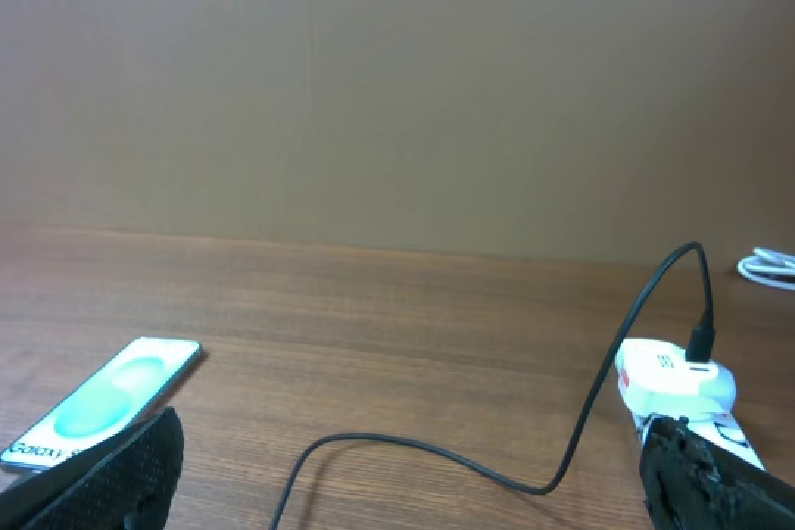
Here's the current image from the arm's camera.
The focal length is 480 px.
| gripper advance to level with the phone at <112, 398> | 0.215m. |
| the phone at <112, 398> L/R | Left. |
